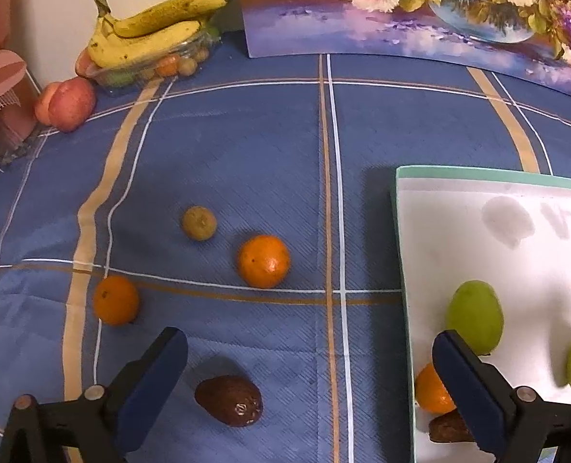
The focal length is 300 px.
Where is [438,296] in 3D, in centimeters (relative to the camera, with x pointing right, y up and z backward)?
(10.9, -4.6, -18.8)

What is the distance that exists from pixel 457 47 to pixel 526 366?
37.6 cm

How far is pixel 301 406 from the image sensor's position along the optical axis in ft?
0.557

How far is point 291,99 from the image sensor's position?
28.5 centimetres

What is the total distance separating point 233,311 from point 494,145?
288mm

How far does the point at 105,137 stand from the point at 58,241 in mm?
139

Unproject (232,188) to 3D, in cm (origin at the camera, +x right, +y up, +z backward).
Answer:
(-4.5, 3.6, -24.5)

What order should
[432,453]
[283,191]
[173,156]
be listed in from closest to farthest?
[432,453] → [283,191] → [173,156]

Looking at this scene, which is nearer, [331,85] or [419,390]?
[419,390]

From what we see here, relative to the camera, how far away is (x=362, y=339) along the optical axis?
7.30 inches

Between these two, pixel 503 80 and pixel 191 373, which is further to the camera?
pixel 503 80

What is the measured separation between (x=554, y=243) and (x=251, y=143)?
303 mm

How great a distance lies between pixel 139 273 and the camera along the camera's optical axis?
0.731 feet

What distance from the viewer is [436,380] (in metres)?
0.141

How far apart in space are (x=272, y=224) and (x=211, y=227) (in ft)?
0.156

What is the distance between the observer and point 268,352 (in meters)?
0.188

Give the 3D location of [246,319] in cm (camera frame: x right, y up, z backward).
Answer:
(-2.7, -6.1, -19.9)

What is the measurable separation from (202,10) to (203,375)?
1.277 ft

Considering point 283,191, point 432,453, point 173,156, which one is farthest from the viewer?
point 173,156

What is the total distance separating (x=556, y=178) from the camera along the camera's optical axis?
0.188m

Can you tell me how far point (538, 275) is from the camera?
181mm

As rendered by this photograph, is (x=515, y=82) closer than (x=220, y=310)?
No

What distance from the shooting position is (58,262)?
235 mm
